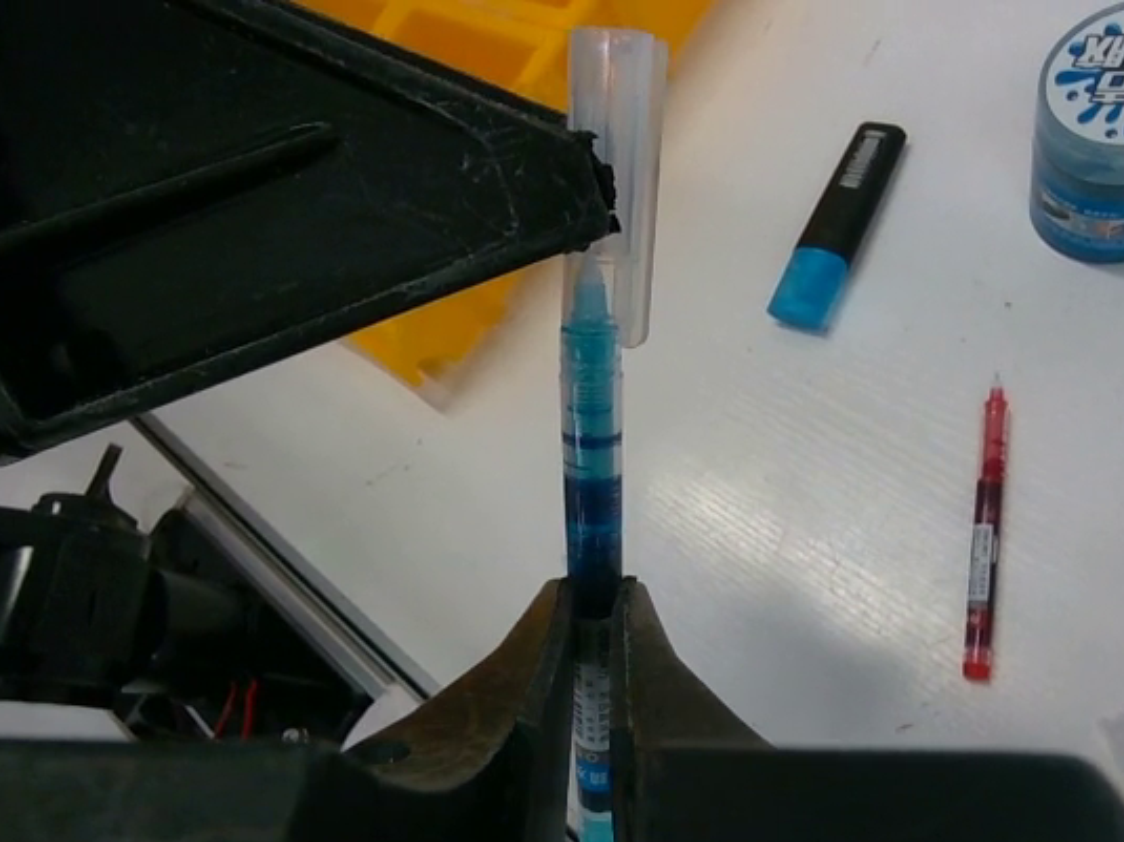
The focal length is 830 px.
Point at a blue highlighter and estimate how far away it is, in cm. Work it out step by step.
Pixel: (837, 227)
Endpoints: (811, 213), (865, 237)
Size in the image = sqrt((865 - 811)^2 + (237 - 213)^2) = 59 px
Actual size ≈ 2.7 cm
Depth = focal length * actual size / size in the image = 830 * 2.7 / 59 = 38.0 cm
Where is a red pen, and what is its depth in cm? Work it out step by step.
Pixel: (982, 536)
Endpoints: (976, 681), (996, 379)
Size in the image = sqrt((996 - 976)^2 + (681 - 379)^2) = 303 px
Actual size ≈ 12.0 cm
Depth = focal length * actual size / size in the image = 830 * 12.0 / 303 = 32.9 cm
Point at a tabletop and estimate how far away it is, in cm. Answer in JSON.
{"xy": [820, 546], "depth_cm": 34.2}
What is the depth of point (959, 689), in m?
0.305
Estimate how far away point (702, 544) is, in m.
0.363
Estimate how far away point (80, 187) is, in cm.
10.3
